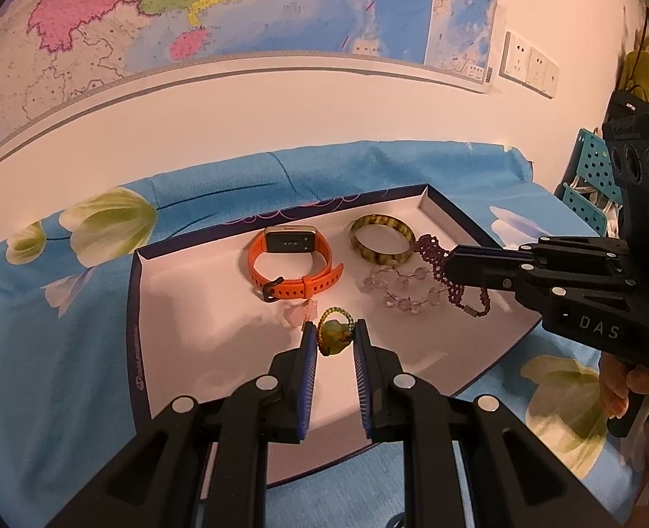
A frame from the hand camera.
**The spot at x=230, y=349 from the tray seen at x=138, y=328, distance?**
About 67 millimetres apart.

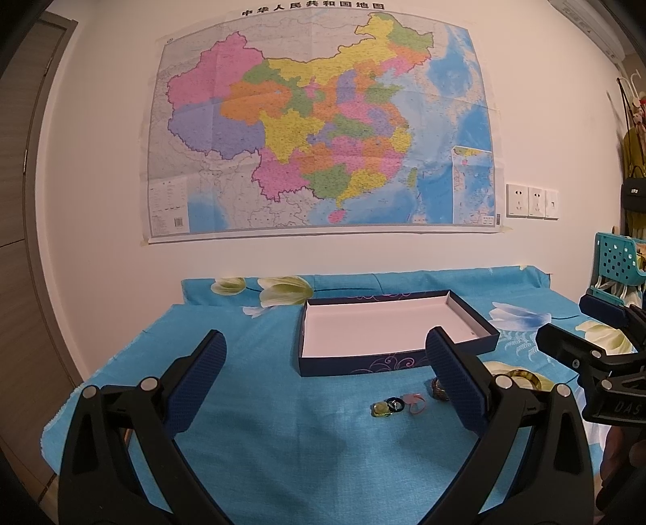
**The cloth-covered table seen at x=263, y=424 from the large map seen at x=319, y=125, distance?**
About 539 millimetres apart.

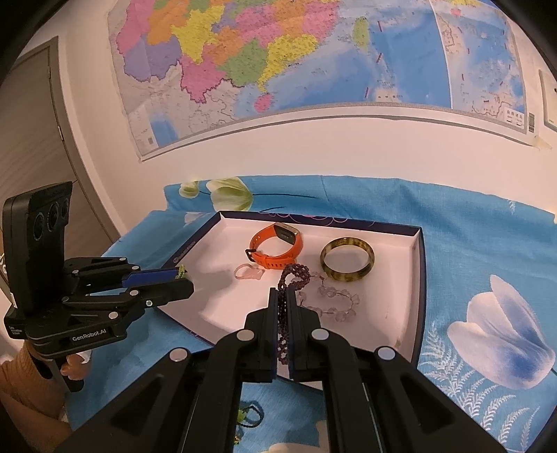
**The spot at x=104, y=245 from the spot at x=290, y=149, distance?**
About 1343 millimetres apart.

